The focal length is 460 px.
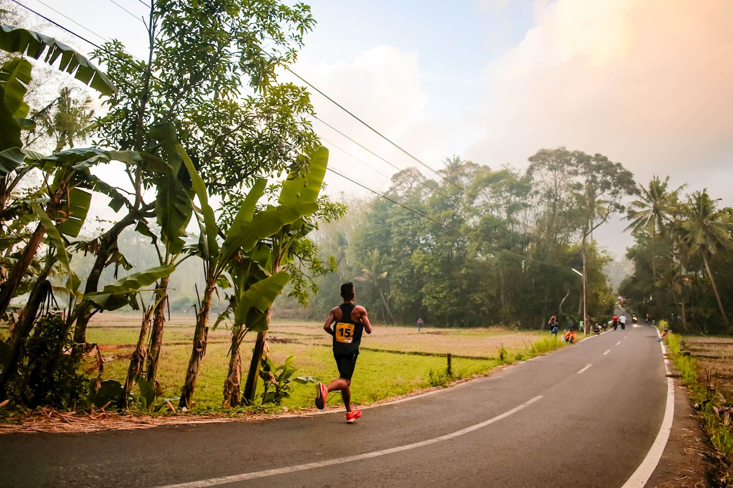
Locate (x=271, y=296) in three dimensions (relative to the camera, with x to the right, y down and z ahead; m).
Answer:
(-1.38, 0.77, 6.61)

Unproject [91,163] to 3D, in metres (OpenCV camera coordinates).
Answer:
(-3.33, -0.97, 5.56)

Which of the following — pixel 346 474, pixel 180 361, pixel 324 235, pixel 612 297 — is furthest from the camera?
pixel 324 235

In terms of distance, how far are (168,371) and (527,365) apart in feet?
40.4

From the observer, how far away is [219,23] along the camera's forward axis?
7.69m

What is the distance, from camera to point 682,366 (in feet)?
48.4

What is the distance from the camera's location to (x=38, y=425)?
4758 mm

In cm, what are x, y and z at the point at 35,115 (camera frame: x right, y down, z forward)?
(-724, -280, 1004)

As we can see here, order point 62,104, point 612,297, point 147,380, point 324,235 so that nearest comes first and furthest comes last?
point 147,380, point 62,104, point 612,297, point 324,235

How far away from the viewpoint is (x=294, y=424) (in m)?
6.14

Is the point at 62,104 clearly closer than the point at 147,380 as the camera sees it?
No

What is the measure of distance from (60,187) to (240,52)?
3823mm

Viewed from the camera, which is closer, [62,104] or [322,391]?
[322,391]

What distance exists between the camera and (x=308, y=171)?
26.1 ft

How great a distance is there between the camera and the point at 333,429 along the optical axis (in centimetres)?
596

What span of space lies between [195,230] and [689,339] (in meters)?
40.5

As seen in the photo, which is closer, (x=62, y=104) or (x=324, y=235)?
(x=62, y=104)

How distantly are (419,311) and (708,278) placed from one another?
3275cm

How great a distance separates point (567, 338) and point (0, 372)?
28.0 metres

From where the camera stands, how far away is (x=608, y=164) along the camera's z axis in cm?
4660

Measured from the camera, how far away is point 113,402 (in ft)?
20.7

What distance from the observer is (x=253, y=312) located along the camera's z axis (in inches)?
272

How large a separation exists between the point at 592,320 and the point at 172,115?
52.8 meters
